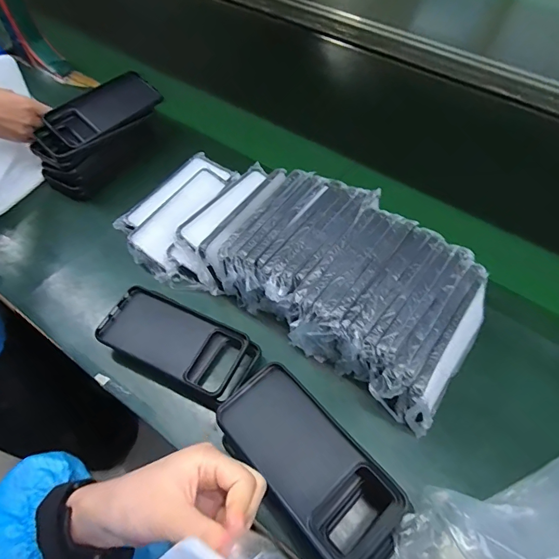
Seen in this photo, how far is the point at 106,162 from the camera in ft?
1.99

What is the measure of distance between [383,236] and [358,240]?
29 mm

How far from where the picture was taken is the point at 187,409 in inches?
18.08

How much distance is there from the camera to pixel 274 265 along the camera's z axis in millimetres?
455

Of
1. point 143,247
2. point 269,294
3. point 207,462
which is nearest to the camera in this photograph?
point 207,462

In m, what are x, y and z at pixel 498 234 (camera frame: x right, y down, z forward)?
(0.297, -0.061, 0.559)

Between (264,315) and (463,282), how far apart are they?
231mm

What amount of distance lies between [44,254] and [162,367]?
11.18 inches

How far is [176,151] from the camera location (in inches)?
24.96

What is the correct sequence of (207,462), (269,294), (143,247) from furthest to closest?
(143,247)
(269,294)
(207,462)

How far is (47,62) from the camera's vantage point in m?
0.81

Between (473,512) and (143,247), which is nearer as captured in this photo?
(473,512)

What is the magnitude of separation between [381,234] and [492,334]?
18.3 cm

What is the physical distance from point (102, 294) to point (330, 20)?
775mm

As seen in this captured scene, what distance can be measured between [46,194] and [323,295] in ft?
1.58

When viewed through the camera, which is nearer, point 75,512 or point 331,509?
point 75,512

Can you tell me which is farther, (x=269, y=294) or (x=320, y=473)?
(x=269, y=294)

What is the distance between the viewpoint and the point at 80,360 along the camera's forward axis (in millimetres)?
480

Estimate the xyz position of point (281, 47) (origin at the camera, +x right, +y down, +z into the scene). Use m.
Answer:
(0.005, -0.621, 1.104)

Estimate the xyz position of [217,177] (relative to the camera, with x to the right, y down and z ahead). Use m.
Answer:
(-0.091, -0.151, 0.611)

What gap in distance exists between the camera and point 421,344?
401 millimetres

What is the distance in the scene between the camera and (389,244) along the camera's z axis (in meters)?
0.47

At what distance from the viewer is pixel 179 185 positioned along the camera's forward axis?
59.6 centimetres
